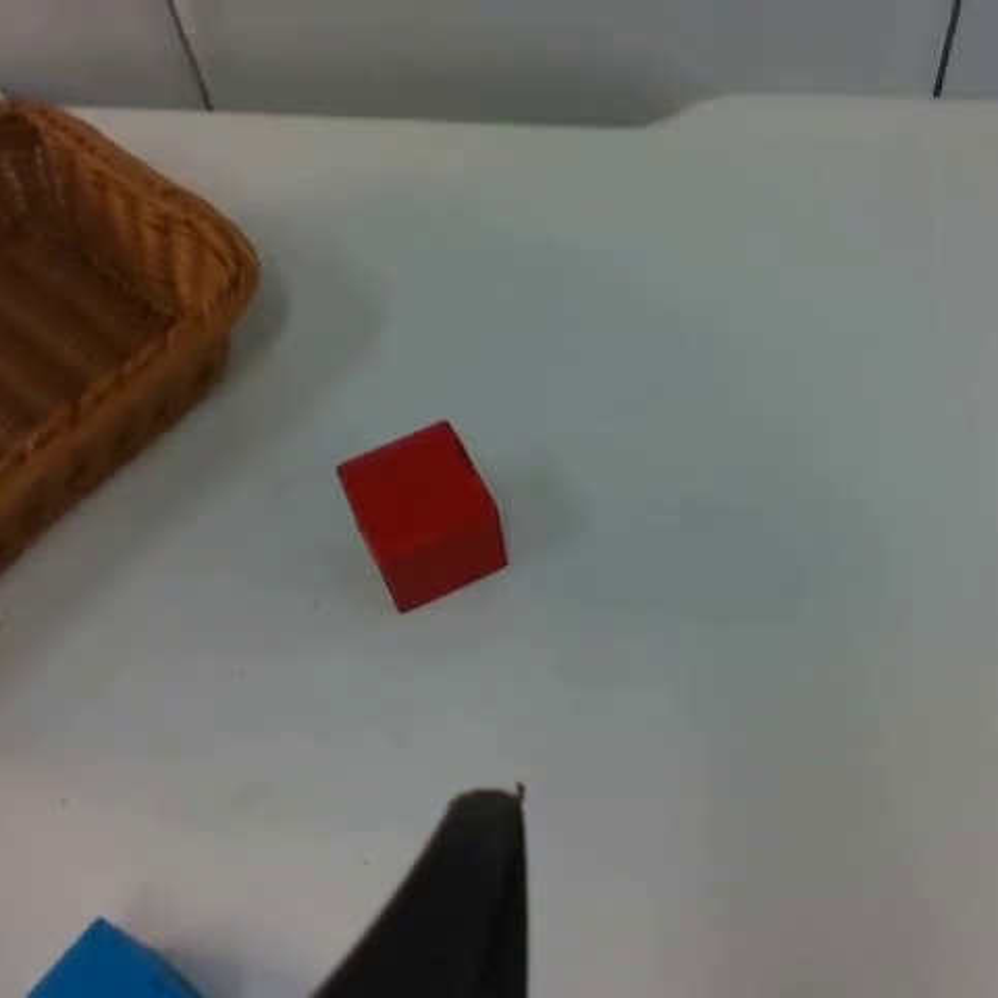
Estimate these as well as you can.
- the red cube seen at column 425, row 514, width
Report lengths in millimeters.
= 51
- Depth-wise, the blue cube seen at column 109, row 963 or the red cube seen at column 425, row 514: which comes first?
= blue cube
